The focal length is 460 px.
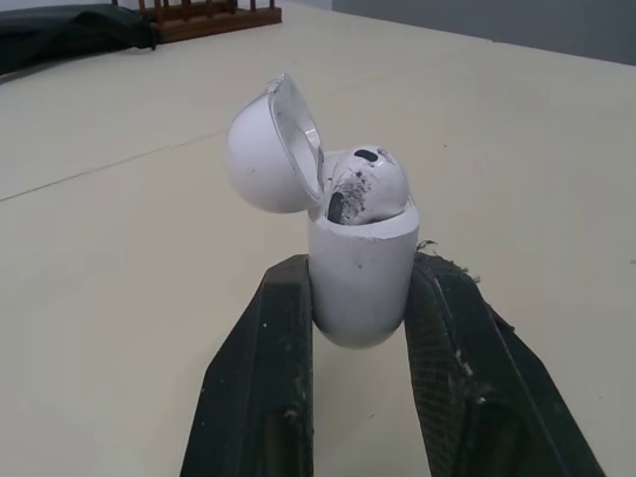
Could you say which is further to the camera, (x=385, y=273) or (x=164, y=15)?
(x=164, y=15)

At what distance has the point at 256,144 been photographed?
73 mm

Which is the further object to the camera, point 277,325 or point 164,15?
point 164,15

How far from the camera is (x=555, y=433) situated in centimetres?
5.7

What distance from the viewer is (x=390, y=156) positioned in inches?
3.15

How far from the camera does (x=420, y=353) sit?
3.03 inches

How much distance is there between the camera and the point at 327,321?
8.6 cm

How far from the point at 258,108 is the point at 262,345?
0.037 m

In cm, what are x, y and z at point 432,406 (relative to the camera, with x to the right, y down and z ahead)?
(1.8, 2.6, 7.2)

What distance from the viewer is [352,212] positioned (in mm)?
78

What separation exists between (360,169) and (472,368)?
3.6 cm

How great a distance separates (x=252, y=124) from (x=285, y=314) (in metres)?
0.030

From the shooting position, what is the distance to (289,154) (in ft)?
0.239

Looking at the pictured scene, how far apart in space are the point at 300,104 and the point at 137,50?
20.60 inches

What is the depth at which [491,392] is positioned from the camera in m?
0.060

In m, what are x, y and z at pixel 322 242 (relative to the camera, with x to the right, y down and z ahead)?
(0.001, 0.001, 0.079)

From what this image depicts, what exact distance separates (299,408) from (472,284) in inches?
1.38

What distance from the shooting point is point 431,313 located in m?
0.073

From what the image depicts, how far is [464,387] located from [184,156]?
0.880 feet

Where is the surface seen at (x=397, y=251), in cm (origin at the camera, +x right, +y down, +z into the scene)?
(1.3, 0.2, 7.8)
